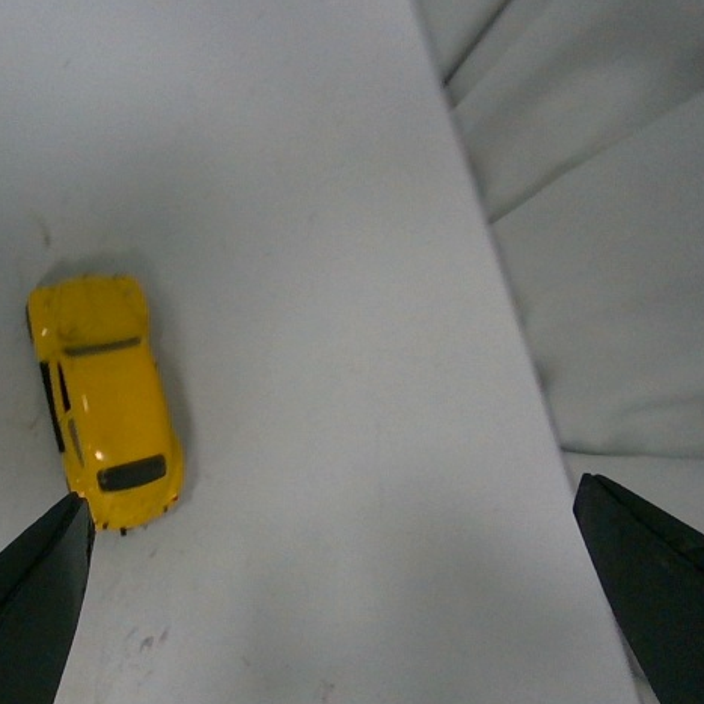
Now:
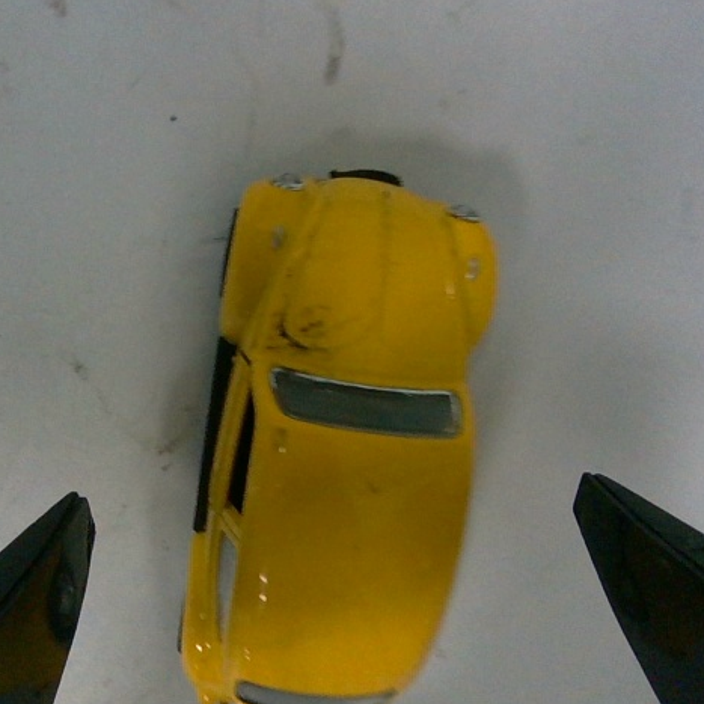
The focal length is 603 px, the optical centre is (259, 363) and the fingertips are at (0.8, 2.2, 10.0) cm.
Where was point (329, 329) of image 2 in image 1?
[79, 329]
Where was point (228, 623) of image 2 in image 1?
[84, 454]
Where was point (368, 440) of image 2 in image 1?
[107, 356]
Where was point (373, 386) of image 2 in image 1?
[105, 343]
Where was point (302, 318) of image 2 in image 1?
[67, 328]
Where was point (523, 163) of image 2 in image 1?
[146, 251]
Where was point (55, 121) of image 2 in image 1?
out of view
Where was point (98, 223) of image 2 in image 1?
out of view
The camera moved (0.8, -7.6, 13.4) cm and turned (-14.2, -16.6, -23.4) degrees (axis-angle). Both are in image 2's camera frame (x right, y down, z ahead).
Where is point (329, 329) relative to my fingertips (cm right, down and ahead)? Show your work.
In image 1: (79, 329)
Lens distortion: small
With the camera's turn undone = (79, 329) rotated by (14.2, 16.6, 23.4) degrees = (309, 145)
Shift in y = 145 - 329 = -184 px
Pixels from centre = 145 - 363 = -218 px
Depth = (focal length * move down - pixels from centre * move ahead) / shift = (603 * (-7.6) - (-218) * 13.4) / (-184) = (-4582.8 - (-2921.2)) / (-184) = -1661.6 / (-184) = 9.0 cm
Right of the camera = (x - centre x) * depth / focal length = (329 - 259) * 9.0 / 603 = 1.0 cm
Down from the camera = (y - centre y) * depth / focal length = (329 - 363) * 9.0 / 603 = -0.5 cm
From the fingertips = (right, down, depth) - fingertips = (1.0, -0.5, 9.0) - (0.8, 2.2, 10.0) = (0.2, -2.7, -1.0) cm
Between the fingers? no
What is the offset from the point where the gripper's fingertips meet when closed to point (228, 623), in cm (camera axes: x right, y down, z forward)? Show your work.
In image 1: (84, 454)
Lens distortion: small
With the camera's turn undone = (84, 454) rotated by (14.2, 16.6, 23.4) degrees = (268, 267)
Shift in y = 267 - 623 = -356 px
Pixels from centre = 267 - 363 = -96 px
Depth = (focal length * move down - pixels from centre * move ahead) / shift = (603 * (-7.6) - (-96) * 13.4) / (-356) = (-4582.8 - (-1286.4)) / (-356) = -3296.4 / (-356) = 9.3 cm
Right of the camera = (x - centre x) * depth / focal length = (228 - 259) * 9.3 / 603 = -0.5 cm
Down from the camera = (y - centre y) * depth / focal length = (623 - 363) * 9.3 / 603 = 4.0 cm
From the fingertips = (right, down, depth) - fingertips = (-0.5, 4.0, 9.3) - (0.8, 2.2, 10.0) = (-1.3, 1.8, -0.7) cm
Between the fingers? maybe
